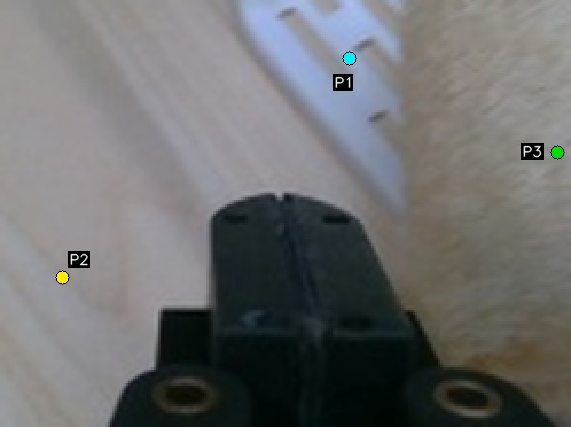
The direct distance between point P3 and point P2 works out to 8.6 centimetres.
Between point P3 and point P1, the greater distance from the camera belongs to point P1.
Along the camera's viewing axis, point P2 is 14.8 centimetres out.
